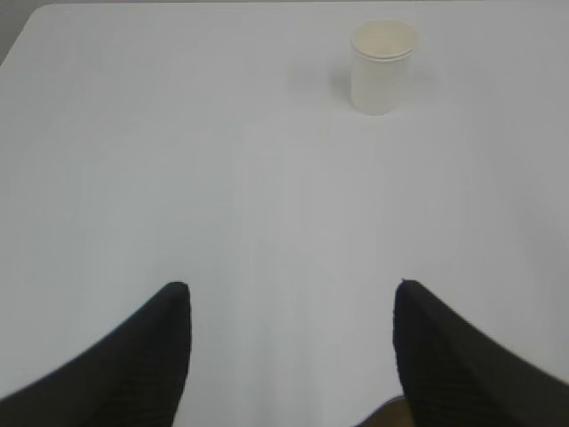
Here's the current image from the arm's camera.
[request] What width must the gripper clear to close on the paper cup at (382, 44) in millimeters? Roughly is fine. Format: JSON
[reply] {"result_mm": 56}
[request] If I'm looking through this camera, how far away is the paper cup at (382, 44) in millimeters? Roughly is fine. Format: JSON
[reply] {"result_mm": 480}
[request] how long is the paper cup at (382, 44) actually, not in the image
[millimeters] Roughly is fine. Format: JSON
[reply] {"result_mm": 99}
